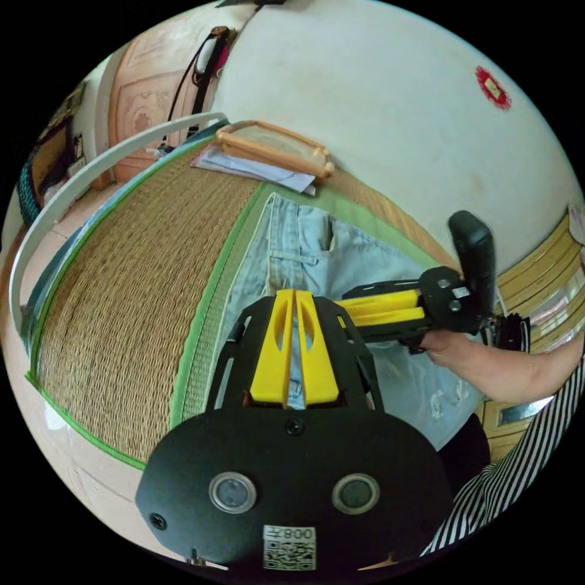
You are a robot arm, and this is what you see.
Query: Give the 3D distance separating the spot at pixel (415, 392) and the spot at pixel (248, 257). Roughly is fine. Say it as you would aloud.
Result: Fifty-four centimetres
Query: Find the depth of the spot at pixel (248, 257). Roughly is fine. Say it as you would aloud.
Result: Thirty-three centimetres
Query: Tell me the distance from the viewpoint to the spot at pixel (262, 202). Roughly is fine. Say it as you would aloud.
Result: Forty-two centimetres
Query: The spot at pixel (247, 366) is less than 11 centimetres from camera, true? Yes or no?
Result: Yes
Query: What's the range from the camera to the spot at pixel (170, 343)? Roughly is fine. Say it as you would aloud.
Result: Twenty-two centimetres
Query: How far does the spot at pixel (214, 171) lie from the point of view of this shot? Roughly is fine. Say it as you would aloud.
Result: Forty centimetres
